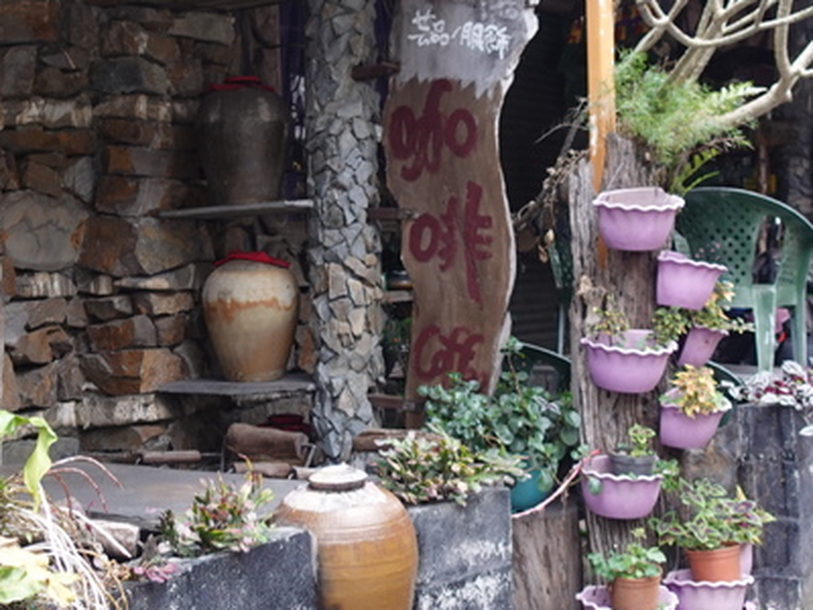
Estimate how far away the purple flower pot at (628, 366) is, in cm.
532.8
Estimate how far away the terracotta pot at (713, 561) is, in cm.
538.3
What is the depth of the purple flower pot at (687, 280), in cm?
532.8
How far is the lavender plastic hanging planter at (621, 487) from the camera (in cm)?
532.0
